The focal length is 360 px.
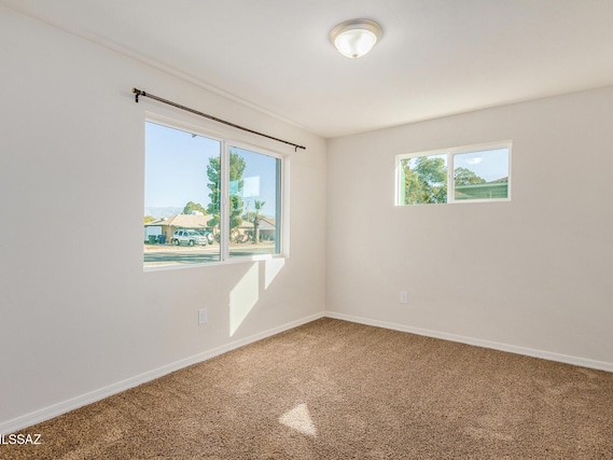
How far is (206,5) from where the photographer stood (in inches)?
75.5

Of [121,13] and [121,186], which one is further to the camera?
[121,186]

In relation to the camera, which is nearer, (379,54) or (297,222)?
(379,54)

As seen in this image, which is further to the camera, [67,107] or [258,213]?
[258,213]

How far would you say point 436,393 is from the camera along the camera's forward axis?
2.51m

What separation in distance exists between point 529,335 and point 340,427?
7.39ft

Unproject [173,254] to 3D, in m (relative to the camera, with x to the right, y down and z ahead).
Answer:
(-1.09, 0.20, 2.88)

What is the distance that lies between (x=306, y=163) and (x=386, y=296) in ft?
6.04

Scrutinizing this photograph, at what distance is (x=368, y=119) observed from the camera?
152 inches

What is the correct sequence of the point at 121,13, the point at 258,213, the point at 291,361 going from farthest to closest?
the point at 258,213 → the point at 291,361 → the point at 121,13

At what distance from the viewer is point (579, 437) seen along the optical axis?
203cm

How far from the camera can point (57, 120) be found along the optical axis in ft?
6.89

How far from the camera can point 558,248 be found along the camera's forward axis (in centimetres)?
320

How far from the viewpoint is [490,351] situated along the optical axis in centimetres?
342

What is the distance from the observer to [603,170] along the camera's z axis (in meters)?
3.01

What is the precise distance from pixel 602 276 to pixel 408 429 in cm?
223

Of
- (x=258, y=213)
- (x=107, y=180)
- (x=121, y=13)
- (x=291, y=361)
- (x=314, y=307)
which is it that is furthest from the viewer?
(x=314, y=307)

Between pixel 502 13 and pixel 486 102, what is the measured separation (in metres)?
1.51

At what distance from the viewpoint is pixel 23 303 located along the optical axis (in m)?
1.96

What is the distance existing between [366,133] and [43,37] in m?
3.23

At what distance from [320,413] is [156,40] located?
8.49 ft

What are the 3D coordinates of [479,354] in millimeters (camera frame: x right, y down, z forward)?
(1581, 1143, 3316)

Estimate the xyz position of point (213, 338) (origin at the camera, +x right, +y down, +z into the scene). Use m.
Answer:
(-0.83, 0.97, 3.14)
